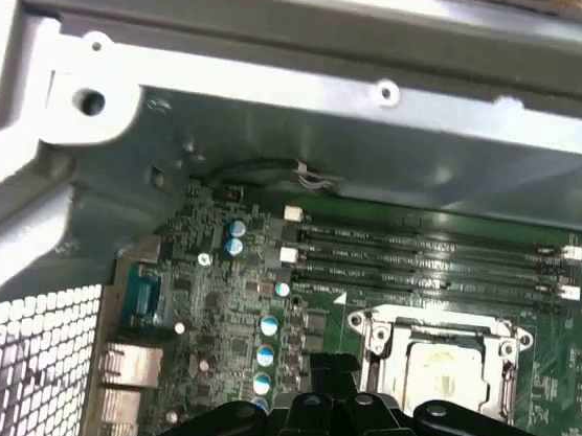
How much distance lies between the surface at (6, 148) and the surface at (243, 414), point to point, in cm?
8.0 cm

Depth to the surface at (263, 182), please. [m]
0.212 m

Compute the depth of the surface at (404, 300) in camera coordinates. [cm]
21.9 cm

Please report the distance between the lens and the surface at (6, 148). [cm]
7.1 cm

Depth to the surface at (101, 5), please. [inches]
2.8 in

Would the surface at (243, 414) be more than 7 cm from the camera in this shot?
yes

